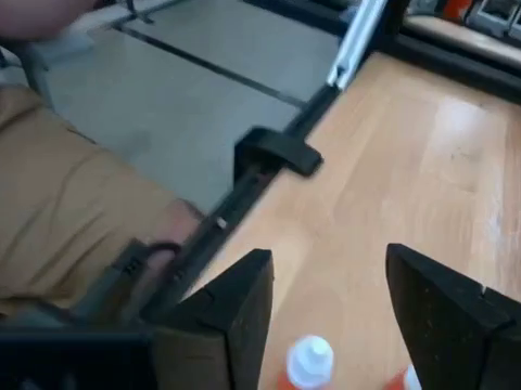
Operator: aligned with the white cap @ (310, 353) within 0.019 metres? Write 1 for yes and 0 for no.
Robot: 0
